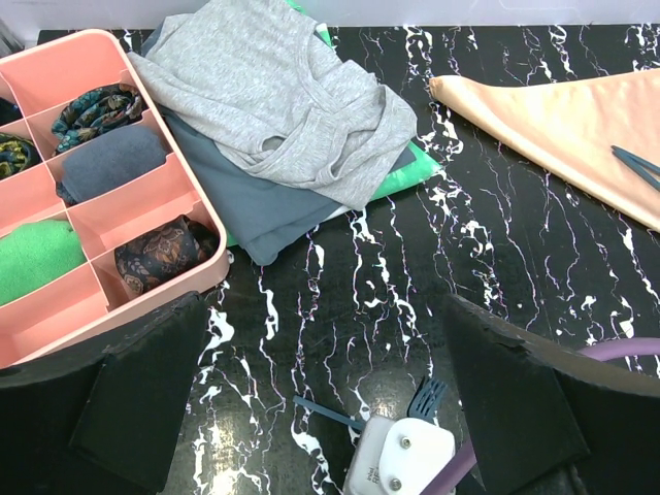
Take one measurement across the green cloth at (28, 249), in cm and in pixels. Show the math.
Real size ≈ 5.5 cm
Opposite edges: (17, 227), (45, 283)
Size in the image = √((45 - 17)² + (283 - 227)²) = 63 px
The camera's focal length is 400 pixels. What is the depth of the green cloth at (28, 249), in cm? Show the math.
Distance = focal length · real size / size in the image = 400 · 5.5 / 63 = 34.9 cm
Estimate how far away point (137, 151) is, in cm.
38.2
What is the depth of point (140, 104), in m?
0.415
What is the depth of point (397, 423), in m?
0.202
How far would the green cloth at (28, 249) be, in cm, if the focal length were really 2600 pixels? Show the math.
Distance = focal length · real size / size in the image = 2600 · 5.5 / 63 = 227.0 cm
